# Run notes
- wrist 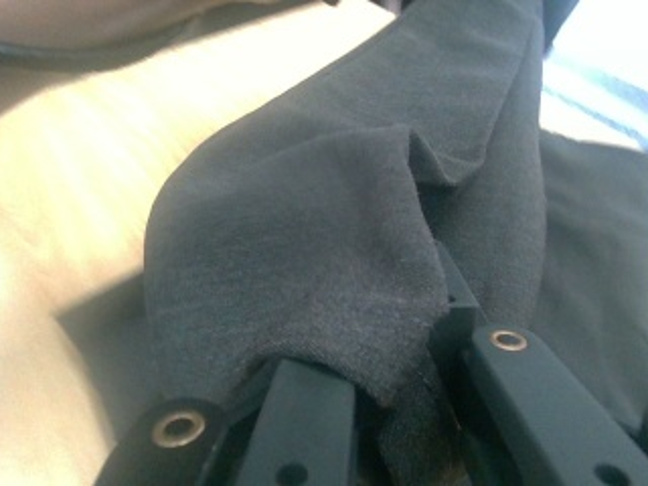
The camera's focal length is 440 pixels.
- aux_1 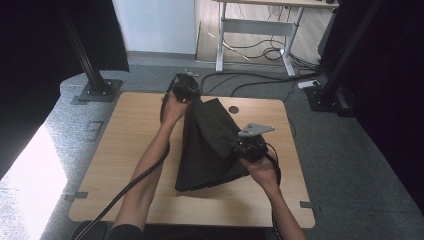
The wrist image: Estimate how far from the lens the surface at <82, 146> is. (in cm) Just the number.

43.6

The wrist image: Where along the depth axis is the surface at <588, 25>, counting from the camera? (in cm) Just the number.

155.1

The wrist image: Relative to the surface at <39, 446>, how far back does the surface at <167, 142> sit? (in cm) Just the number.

18.1

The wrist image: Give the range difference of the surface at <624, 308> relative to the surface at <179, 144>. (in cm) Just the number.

-13.7

